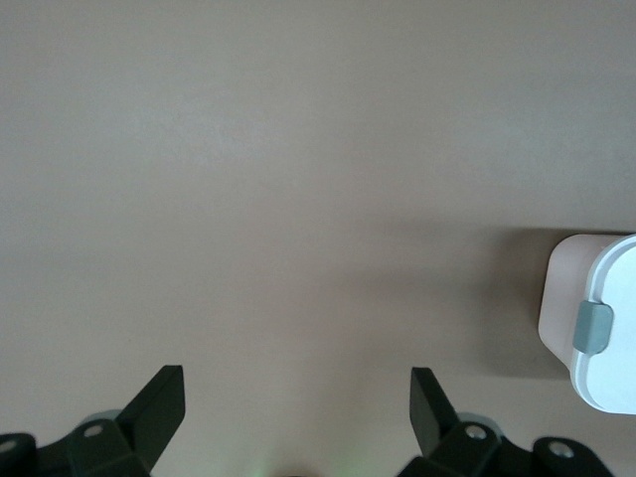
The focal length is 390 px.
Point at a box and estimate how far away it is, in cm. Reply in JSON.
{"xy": [562, 297], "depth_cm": 54.2}
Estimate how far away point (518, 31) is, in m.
0.552
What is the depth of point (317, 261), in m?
0.617
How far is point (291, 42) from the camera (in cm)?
55.6
